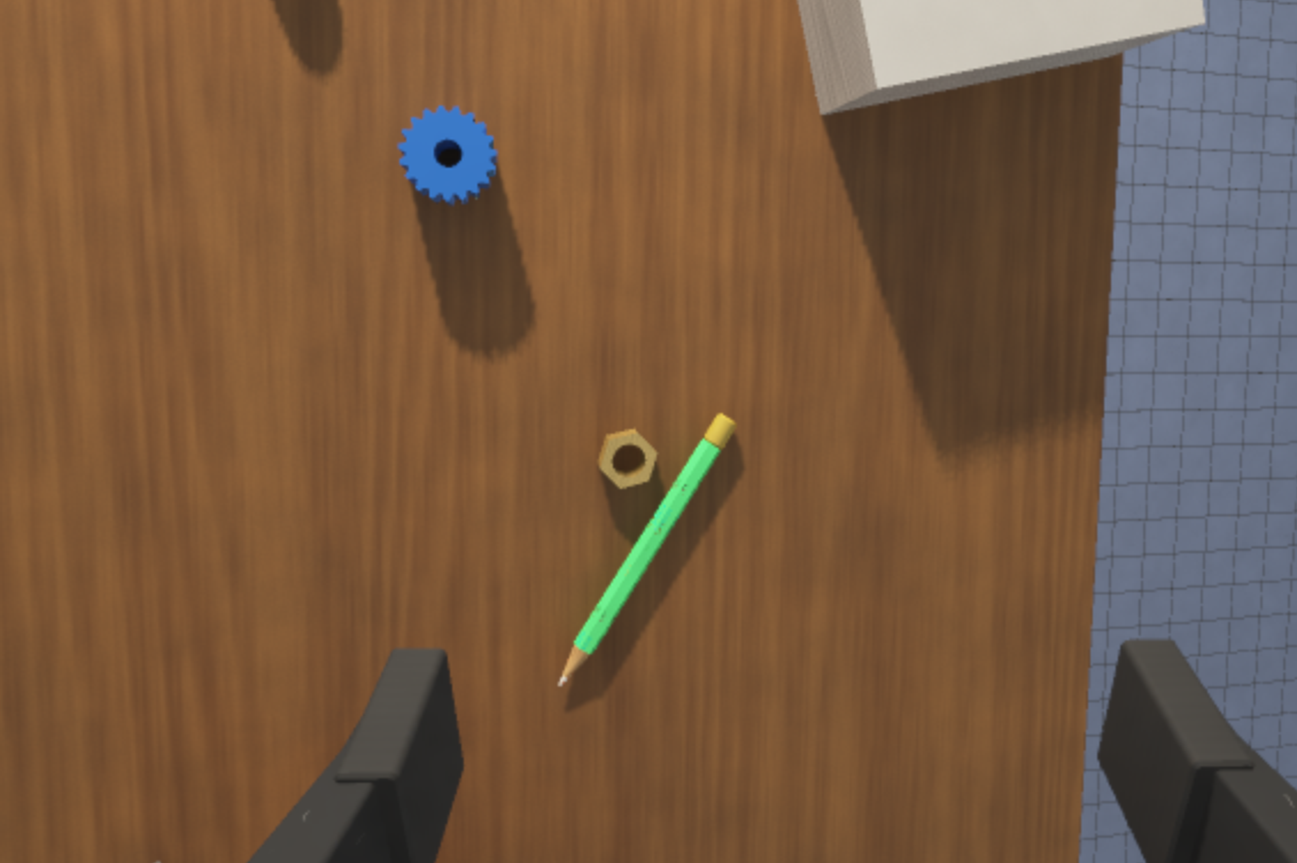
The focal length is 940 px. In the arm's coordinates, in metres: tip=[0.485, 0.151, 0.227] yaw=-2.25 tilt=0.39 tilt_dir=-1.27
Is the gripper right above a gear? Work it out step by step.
Gear: at (441, 138)
Where the gripper would land: (614, 448)
Error right in the image ≈ -0.058 m
Error up in the image ≈ 0.110 m
Image right, in the arm's axes = (cos(yaw), sin(yaw)) = (cos(-2.25), sin(-2.25)) = (-0.628, -0.778)
Image up, in the arm's axes = (-sin(yaw), cos(yaw)) = (0.778, -0.628)
Move = error right × image right + error up × image up = -0.058 × (-0.628, -0.778) + 0.110 × (0.778, -0.628) = (0.122, -0.024) m
Goal = tip + move = (0.485, 0.151) + (0.122, -0.024) = (0.607, 0.127) m
Distance to move = √(0.122² + (-0.024)²) = 0.124 m
Lined up (within 0.02 m)? 0.124 ≥ 0.02, so no
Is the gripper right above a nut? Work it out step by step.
Nut: at (639, 469)
Where the gripper would land: (614, 448)
Error right in the image ≈ 0.010 m
Error up in the image ≈ -0.010 m
Image right, in the arm's axes = (cos(yaw), sin(yaw)) = (cos(-2.25), sin(-2.25)) = (-0.628, -0.778)
Image up, in the arm's axes = (-sin(yaw), cos(yaw)) = (0.778, -0.628)
Move = error right × image right + error up × image up = 0.010 × (-0.628, -0.778) + (-0.010) × (0.778, -0.628) = (-0.014, -0.002) m
Goal = tip + move = (0.485, 0.151) + (-0.014, -0.002) = (0.471, 0.149) m
Distance to move = √((-0.014)² + (-0.002)²) = 0.014 m
Lined up (within 0.02 m)? 0.014 < 0.02, so yes
